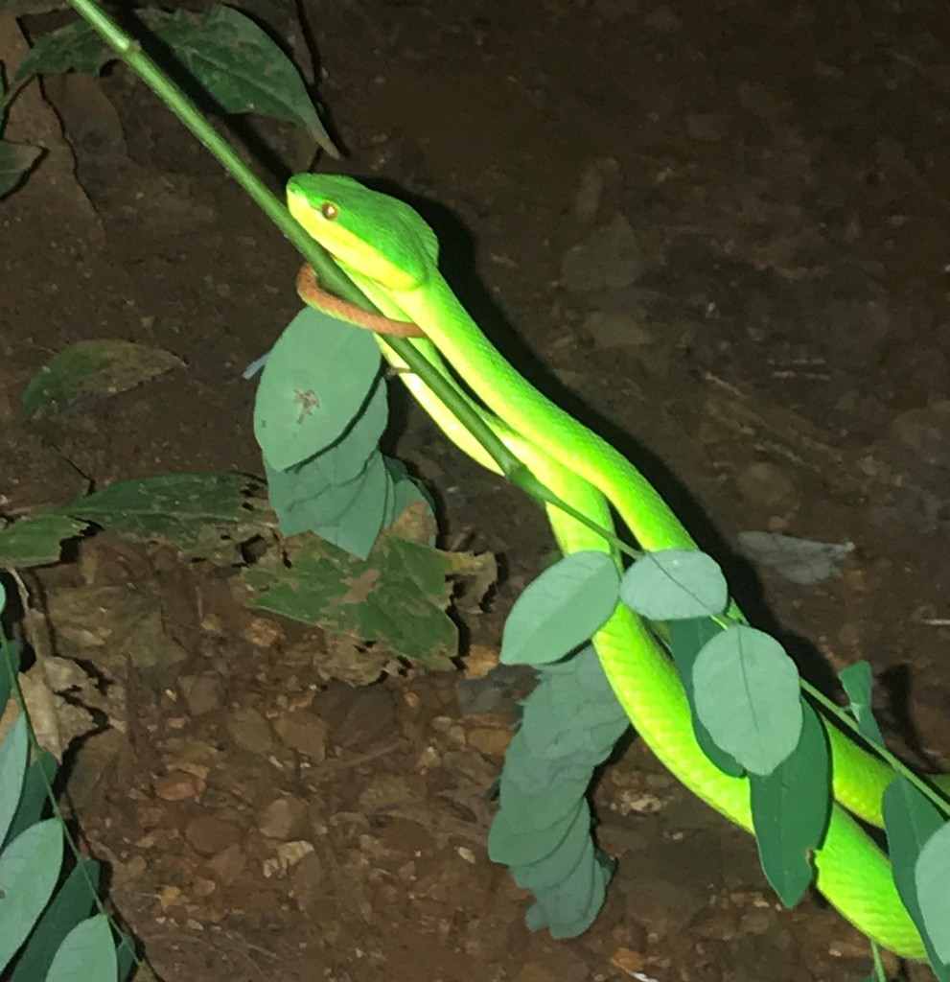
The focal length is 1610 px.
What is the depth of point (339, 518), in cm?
40.6
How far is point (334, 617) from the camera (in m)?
0.467
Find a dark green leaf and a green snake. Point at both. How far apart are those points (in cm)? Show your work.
Dark green leaf: at (202, 56), depth ≈ 45.9 cm
Green snake: at (588, 486), depth ≈ 40.1 cm
Offset across the image ≈ 16.2 cm
Depth offset = 45.9 − 40.1 = 5.8 cm
Total distance = √(offset across the image² + depth offset²) = √(16.2² + 5.8²) = 17.2 cm
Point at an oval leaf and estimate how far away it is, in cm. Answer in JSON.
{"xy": [793, 810], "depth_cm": 33.3}
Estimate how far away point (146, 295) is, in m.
0.639
